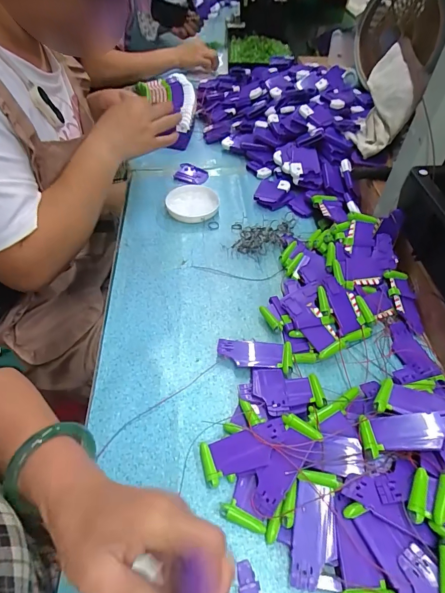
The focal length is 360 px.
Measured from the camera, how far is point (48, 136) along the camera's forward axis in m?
0.555

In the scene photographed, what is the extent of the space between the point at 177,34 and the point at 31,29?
0.848m

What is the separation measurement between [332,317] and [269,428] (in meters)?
0.183

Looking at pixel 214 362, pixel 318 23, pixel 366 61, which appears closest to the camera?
pixel 214 362

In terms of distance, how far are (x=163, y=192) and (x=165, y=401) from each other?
1.371ft

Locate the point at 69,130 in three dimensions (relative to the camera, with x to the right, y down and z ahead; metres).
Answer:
(-0.259, -0.281, 0.612)

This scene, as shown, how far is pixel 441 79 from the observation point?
0.400 metres

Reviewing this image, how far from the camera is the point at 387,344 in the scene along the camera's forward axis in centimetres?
46.1

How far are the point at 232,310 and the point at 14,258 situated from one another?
303 millimetres

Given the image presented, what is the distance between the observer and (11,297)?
0.651 meters

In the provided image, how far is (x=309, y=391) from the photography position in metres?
0.401

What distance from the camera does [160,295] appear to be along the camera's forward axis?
20.34 inches

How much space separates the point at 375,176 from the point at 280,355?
36.8cm

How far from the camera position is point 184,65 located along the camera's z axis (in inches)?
40.94

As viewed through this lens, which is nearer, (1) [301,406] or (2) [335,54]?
(1) [301,406]

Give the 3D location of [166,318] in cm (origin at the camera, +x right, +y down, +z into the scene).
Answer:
(-7.6, 3.0, 49.0)

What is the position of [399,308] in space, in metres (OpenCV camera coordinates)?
(0.235, 0.016, 0.484)

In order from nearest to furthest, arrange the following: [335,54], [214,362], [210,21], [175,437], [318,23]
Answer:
[175,437]
[214,362]
[335,54]
[210,21]
[318,23]

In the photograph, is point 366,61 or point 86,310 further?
point 366,61

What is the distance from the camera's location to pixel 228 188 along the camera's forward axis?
69.3 cm

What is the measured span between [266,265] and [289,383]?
0.211 m

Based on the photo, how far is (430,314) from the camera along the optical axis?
0.464 metres

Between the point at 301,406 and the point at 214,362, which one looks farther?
the point at 214,362
